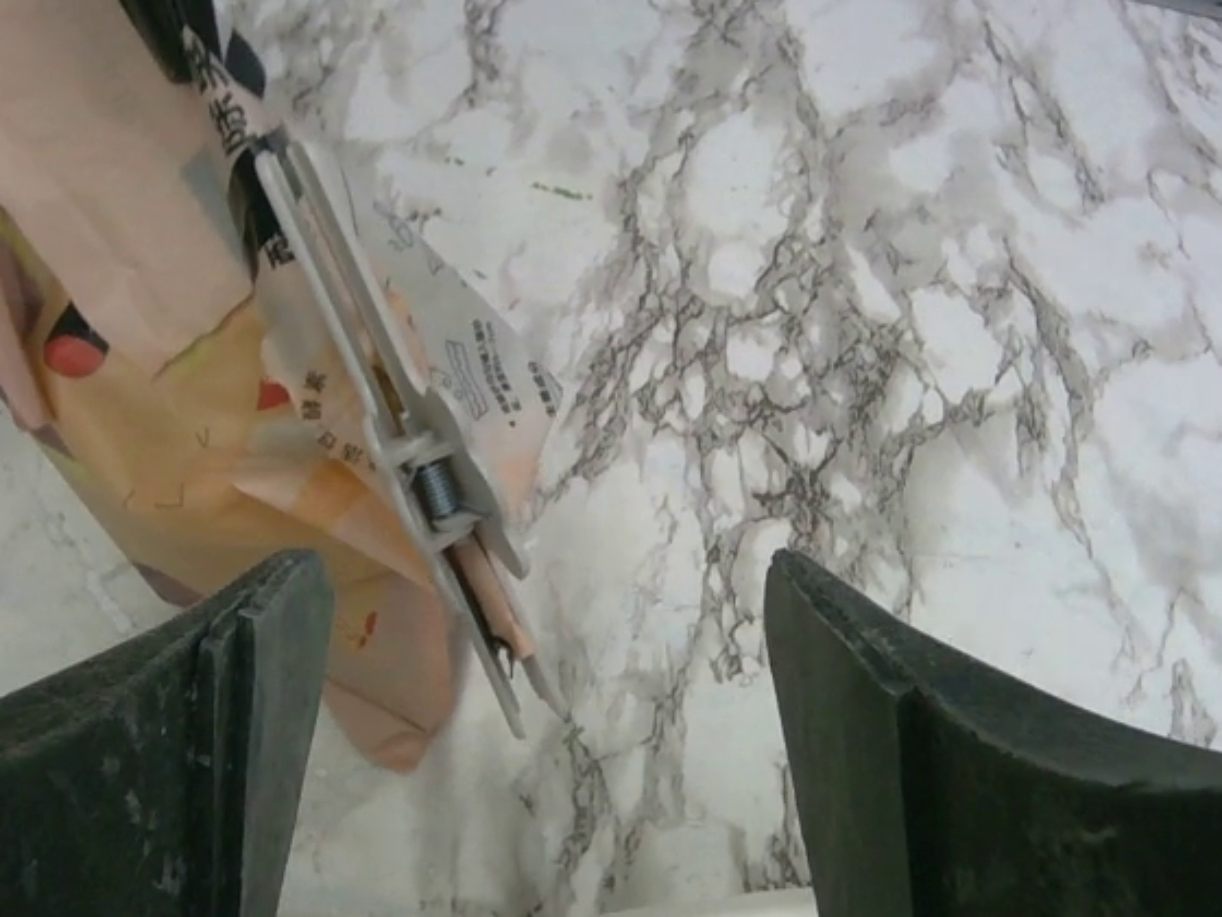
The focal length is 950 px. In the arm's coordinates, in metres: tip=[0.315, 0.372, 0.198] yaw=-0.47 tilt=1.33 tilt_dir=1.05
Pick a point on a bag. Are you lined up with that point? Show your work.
Bag: pixel (134, 293)
Spot straight below the gripper: (454, 749)
Error right in the image ≈ -0.092 m
Error up in the image ≈ 0.089 m
Image right, in the arm's axes = (cos(yaw), sin(yaw)) = (cos(-0.47), sin(-0.47)) = (0.892, -0.453)
Image up, in the arm's axes = (-sin(yaw), cos(yaw)) = (0.453, 0.892)
Move = error right × image right + error up × image up = -0.092 × (0.892, -0.453) + 0.089 × (0.453, 0.892) = (-0.042, 0.121) m
New position = tip + move = (0.315, 0.372) + (-0.042, 0.121) = (0.273, 0.493) m
Distance to move = √((-0.042)² + 0.121²) = 0.128 m
Lined up (within 0.02 m)? 0.128 ≥ 0.02, so no
